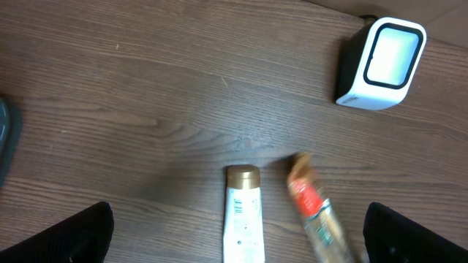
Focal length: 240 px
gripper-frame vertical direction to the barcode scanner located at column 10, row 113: down
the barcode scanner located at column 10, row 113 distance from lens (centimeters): 34.0
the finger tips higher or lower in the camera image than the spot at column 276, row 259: higher
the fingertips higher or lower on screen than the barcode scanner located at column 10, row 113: lower
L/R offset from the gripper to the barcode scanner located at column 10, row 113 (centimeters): 32.5 left
